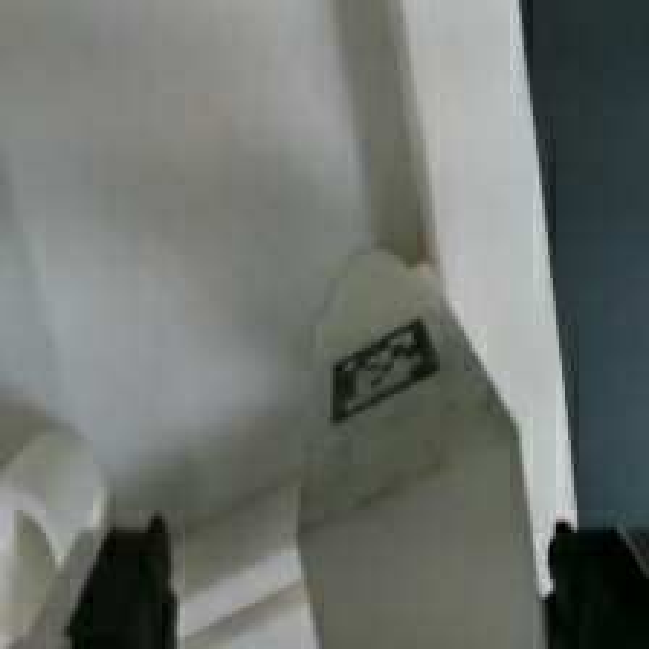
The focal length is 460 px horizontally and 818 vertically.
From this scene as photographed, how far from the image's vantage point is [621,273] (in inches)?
5.94

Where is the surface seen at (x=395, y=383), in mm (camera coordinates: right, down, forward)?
(12, 7, 84)

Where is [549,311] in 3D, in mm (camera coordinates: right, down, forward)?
(59, -1, 123)

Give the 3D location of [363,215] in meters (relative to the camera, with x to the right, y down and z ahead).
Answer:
(0.011, -0.019, 0.147)

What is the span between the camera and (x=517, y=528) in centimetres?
6.3

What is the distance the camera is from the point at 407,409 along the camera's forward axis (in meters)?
0.076

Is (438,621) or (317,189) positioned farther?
(317,189)

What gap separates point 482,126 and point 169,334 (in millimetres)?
104

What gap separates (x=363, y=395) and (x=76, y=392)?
0.379 feet

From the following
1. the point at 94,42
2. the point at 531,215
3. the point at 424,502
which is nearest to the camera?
the point at 424,502

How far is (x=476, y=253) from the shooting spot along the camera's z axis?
12.2 cm

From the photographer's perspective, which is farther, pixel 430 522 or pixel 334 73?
pixel 334 73

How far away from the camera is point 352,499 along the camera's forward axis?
0.214 ft

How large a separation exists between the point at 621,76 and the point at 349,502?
13.1cm

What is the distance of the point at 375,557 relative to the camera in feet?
0.210

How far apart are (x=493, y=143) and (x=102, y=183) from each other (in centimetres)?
11.8

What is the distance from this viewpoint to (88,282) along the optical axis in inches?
5.95

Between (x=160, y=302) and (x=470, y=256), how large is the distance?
0.098 m

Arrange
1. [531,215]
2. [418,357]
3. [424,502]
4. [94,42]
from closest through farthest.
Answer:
[424,502]
[418,357]
[531,215]
[94,42]

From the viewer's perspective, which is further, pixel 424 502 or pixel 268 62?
pixel 268 62

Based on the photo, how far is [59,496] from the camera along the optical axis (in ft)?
0.462

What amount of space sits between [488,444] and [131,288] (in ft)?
0.411

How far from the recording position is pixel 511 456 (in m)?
0.061
